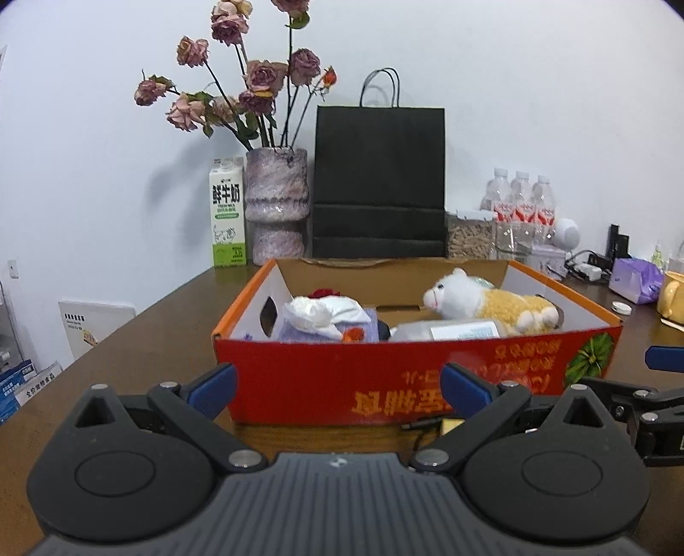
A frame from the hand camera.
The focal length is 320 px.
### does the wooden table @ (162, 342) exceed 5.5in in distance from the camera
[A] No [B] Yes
B

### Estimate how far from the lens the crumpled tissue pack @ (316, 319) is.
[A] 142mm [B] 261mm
B

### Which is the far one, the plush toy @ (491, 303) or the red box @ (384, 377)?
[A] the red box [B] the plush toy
B

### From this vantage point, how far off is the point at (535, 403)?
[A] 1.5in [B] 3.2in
B

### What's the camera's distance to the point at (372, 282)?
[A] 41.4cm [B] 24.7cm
A

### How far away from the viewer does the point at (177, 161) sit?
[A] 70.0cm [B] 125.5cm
A

